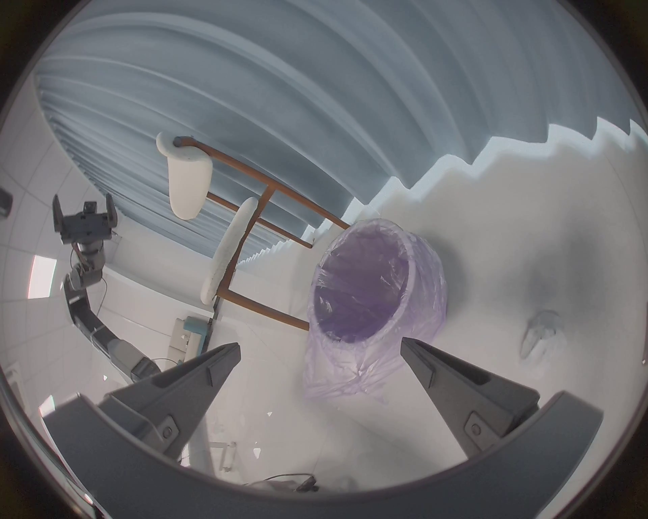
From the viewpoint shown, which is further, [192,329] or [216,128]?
[192,329]

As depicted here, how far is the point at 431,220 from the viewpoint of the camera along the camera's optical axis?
456 millimetres

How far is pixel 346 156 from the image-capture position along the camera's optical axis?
54.7 cm

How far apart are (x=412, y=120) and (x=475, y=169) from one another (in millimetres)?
230

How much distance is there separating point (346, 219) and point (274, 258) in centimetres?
87.5

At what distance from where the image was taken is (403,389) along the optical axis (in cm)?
32.2

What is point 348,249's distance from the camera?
14.10 inches

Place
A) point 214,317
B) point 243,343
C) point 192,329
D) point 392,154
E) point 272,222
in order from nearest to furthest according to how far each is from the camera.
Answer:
point 392,154, point 272,222, point 243,343, point 192,329, point 214,317

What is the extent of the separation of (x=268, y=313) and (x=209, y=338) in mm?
3331

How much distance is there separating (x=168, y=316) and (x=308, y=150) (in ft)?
13.127

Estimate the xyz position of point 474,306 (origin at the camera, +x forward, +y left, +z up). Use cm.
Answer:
(29.4, -32.0, -10.0)

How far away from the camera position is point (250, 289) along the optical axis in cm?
173.3

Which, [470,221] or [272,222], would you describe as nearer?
[470,221]

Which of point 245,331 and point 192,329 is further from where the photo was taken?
point 192,329

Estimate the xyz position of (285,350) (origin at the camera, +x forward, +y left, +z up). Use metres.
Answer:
(0.757, 0.179, -0.425)

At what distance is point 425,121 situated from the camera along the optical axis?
38.1 centimetres

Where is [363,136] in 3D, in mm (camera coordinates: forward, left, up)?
(409, -109, 330)

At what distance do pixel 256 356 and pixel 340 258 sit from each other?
0.977 metres

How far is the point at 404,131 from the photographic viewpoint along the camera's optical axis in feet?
1.340

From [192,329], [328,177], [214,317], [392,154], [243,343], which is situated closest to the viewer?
[392,154]

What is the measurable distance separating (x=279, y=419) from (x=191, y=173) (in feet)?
3.314

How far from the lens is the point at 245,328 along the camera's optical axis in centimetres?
135.0

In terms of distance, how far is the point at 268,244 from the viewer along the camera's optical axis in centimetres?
155.0
